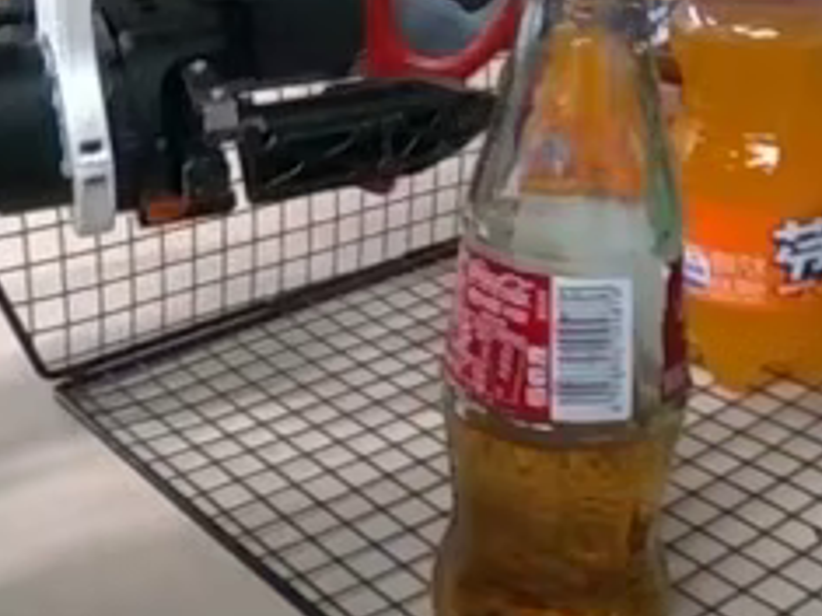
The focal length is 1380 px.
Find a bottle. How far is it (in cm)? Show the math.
Position in the image: (564, 344)
Opposite edges: (460, 279), (677, 290)
Apparent size = sqrt((677 - 460)**2 + (290 - 279)**2) = 217 px
Physical size ~ 4.6 cm
Distance from the camera = focal length * physical size / apparent size = 1380 * 4.6 / 217 = 29.3 cm
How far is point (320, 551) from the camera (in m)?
0.38
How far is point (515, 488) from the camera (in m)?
0.30
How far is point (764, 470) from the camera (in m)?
0.40
